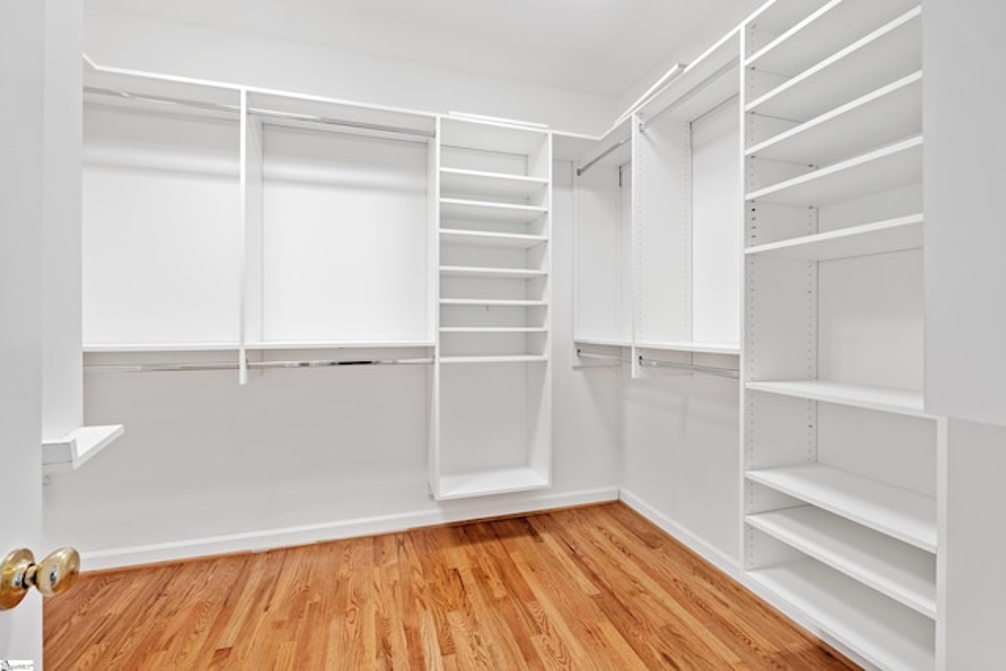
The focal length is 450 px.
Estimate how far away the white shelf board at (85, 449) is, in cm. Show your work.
Edge pixels: (41, 460), (124, 431)
True span ~ 14.3 cm
Span in the image = sqrt((124 - 41)**2 + (460 - 431)**2) = 88 px
Depth = focal length * true span / span in the image = 450 * 14.3 / 88 = 73.1 cm
